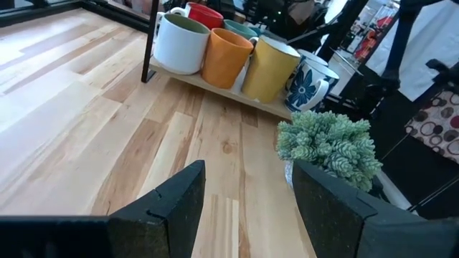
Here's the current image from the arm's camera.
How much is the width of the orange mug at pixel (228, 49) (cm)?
7.7 cm.
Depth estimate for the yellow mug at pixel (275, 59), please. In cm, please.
44.3 cm.
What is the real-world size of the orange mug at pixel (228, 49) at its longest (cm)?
11.9 cm.
